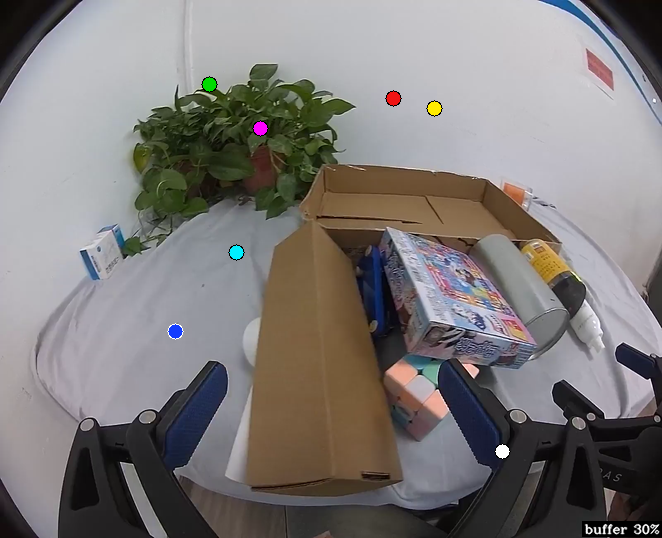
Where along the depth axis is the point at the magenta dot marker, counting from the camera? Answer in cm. Estimated at 52.1 cm.
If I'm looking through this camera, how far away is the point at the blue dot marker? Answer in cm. Close to 33.3 cm.
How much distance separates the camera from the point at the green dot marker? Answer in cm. 58.0 cm from the camera.
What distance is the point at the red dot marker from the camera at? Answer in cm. I'd estimate 63.5 cm.
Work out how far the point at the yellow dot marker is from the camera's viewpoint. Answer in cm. Depth: 64.1 cm.
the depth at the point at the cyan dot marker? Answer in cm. Close to 49.7 cm.
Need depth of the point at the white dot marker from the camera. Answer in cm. Looks like 5.2 cm.
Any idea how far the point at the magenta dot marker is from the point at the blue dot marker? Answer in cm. About 49.5 cm, straight-line.
